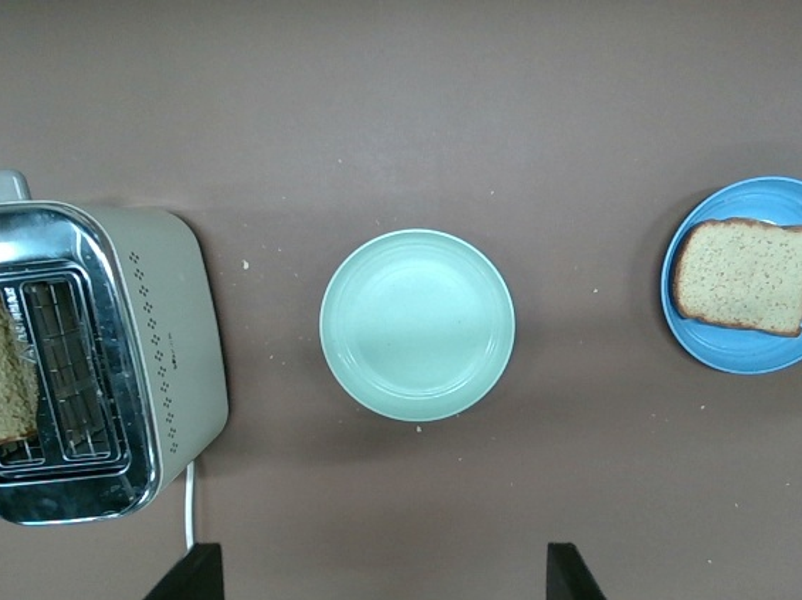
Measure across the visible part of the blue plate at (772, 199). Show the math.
Physical span ~ 19.8 cm
Edges: (760, 178), (760, 372)
Apparent span = 372 - 178 = 194 px
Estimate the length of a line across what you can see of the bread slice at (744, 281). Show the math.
Physical span ~ 10.9 cm
Edges: (737, 328), (754, 220)
Apparent span = sqrt((754 - 737)**2 + (328 - 220)**2) = 109 px
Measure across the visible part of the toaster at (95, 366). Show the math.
Physical span ~ 24.4 cm
Edges: (95, 207), (95, 519)
Apparent span = 519 - 207 = 312 px
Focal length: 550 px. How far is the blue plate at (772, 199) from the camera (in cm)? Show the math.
Distance = focal length * physical span / apparent span = 550 * 19.8 / 194 = 56.1 cm
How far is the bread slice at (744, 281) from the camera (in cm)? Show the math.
Distance = focal length * physical span / apparent span = 550 * 10.9 / 109 = 55.0 cm
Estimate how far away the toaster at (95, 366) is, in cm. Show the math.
Distance = focal length * physical span / apparent span = 550 * 24.4 / 312 = 43.0 cm
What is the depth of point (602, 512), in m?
0.631
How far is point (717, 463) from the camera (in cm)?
61.7
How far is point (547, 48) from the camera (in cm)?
53.0
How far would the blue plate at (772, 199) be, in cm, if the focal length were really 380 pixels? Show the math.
Distance = focal length * physical span / apparent span = 380 * 19.8 / 194 = 38.8 cm
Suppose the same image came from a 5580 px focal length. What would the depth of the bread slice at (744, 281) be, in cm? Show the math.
Distance = focal length * physical span / apparent span = 5580 * 10.9 / 109 = 558.0 cm
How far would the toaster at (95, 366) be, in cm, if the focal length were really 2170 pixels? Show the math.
Distance = focal length * physical span / apparent span = 2170 * 24.4 / 312 = 169.7 cm
